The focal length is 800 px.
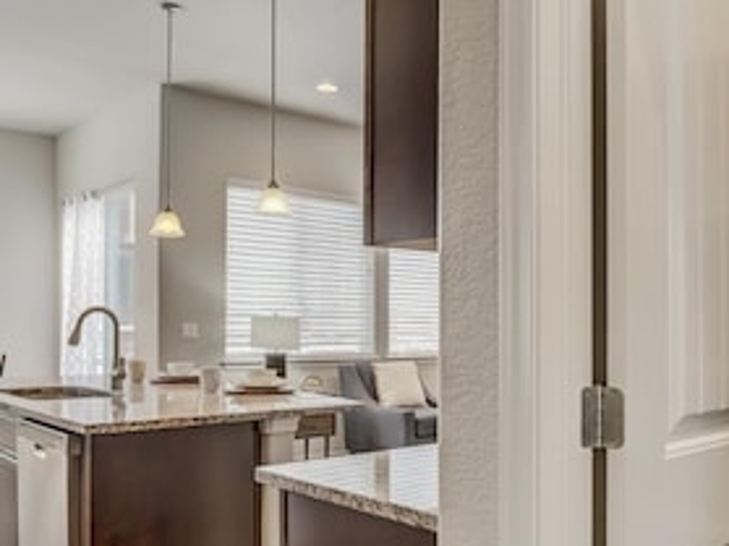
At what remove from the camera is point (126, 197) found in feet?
21.9

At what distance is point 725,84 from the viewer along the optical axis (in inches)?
53.3

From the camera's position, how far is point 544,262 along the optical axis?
42.8 inches

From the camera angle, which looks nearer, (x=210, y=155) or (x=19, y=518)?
(x=19, y=518)

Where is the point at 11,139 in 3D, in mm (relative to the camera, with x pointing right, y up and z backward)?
(-3102, 1162, -7662)

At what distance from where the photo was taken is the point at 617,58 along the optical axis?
114cm

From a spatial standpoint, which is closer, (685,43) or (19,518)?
(685,43)

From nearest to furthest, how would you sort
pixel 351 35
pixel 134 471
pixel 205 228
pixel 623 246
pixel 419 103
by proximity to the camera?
pixel 623 246
pixel 419 103
pixel 134 471
pixel 351 35
pixel 205 228

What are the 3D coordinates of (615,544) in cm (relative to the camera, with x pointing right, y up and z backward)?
(36, -39, -109)

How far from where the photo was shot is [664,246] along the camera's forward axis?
3.89ft

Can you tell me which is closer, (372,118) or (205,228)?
(372,118)

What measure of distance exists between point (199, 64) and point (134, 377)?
2.66 meters

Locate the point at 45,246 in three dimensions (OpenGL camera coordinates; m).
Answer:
(-2.89, 0.21, -7.78)

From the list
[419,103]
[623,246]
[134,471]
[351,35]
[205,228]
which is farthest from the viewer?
[205,228]

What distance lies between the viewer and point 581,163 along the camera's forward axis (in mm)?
1140

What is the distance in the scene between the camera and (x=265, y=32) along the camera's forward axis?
5.09 metres

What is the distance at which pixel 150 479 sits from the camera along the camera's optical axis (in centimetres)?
273

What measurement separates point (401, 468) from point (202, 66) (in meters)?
4.59

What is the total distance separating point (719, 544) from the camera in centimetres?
127

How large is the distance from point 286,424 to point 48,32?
3328 millimetres

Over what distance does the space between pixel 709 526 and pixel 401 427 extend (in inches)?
178

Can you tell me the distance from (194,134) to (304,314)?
1.69 meters

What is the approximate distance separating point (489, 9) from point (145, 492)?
2111mm
